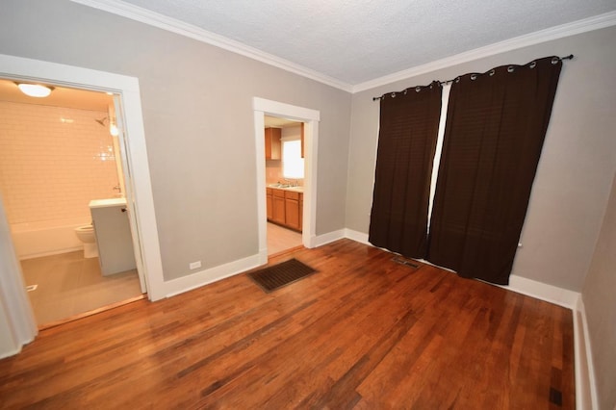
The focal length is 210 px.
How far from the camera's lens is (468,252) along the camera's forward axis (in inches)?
104

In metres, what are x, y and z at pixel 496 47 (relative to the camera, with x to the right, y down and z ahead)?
(2.01, -1.68, 2.29)

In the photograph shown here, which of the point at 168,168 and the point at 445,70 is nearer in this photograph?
the point at 168,168

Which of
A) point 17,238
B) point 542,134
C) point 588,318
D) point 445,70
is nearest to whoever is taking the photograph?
point 588,318

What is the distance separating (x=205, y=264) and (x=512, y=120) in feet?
12.1

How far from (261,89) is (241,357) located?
2.72 meters

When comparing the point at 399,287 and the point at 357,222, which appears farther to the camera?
the point at 357,222

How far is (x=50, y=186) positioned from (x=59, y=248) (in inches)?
43.0

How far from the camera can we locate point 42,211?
3568 mm

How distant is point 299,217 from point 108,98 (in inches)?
137

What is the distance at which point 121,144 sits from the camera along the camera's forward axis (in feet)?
6.36

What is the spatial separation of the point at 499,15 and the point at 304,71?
2017 millimetres

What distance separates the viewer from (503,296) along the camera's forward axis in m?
2.35

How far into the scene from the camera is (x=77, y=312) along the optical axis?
2041mm

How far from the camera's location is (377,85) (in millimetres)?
3320

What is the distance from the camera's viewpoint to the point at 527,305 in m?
2.22

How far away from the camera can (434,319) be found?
201 cm

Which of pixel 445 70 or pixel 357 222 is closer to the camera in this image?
pixel 445 70

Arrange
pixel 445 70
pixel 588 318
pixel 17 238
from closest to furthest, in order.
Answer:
pixel 588 318
pixel 445 70
pixel 17 238

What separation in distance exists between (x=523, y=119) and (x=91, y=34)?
3924mm

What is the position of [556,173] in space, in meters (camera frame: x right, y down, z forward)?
(2.47, -0.31, 2.12)

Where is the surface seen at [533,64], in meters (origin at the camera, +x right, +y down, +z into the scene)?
(2.21, -1.38, 2.10)

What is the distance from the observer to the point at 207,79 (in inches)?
87.0
